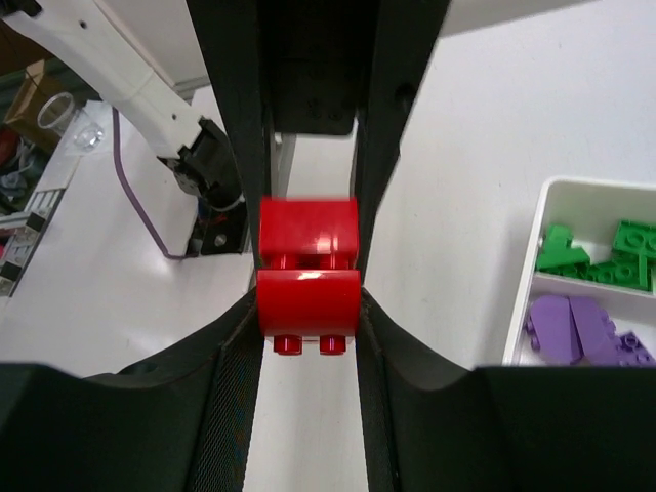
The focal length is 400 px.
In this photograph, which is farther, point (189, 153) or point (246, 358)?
point (189, 153)

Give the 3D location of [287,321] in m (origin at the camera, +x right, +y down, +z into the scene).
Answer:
(-0.013, 0.022, 0.127)

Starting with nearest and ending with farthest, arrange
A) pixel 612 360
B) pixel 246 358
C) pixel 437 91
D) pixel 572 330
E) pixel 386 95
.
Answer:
pixel 246 358
pixel 386 95
pixel 612 360
pixel 572 330
pixel 437 91

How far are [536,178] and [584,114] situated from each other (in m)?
0.11

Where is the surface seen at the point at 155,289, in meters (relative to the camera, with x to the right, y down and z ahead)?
(-0.262, 0.057, 0.605)

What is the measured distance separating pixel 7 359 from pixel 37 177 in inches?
88.01

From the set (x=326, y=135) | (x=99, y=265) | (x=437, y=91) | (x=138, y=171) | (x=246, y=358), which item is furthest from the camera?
(x=138, y=171)

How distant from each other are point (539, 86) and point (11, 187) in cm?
286.0

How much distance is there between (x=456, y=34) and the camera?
0.64 metres

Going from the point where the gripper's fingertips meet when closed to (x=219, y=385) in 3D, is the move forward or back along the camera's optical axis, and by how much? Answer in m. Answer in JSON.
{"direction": "back", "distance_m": 0.066}

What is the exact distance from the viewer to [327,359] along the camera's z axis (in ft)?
1.51

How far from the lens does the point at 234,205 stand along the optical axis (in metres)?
0.60

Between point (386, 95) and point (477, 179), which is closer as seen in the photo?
point (386, 95)

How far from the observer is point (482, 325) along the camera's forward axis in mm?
419

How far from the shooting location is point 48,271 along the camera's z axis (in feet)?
2.38

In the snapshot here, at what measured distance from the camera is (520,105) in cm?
53.2

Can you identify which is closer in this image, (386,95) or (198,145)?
(386,95)

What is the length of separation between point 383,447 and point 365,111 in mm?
112

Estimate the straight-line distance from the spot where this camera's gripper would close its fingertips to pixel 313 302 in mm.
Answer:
24

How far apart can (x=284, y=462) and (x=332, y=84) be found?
394 millimetres

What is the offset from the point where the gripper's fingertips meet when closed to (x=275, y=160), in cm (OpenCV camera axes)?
(-1.7, -5.7, 2.6)

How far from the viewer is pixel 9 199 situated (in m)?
2.40

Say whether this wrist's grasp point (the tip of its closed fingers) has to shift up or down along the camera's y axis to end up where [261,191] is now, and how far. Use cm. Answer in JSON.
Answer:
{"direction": "up", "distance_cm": 3.9}

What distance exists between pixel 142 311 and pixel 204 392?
0.58 metres

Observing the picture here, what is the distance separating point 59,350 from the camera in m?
0.62

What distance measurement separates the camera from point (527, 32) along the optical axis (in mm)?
588

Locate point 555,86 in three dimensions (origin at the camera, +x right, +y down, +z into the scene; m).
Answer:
(0.300, -0.219, 0.526)
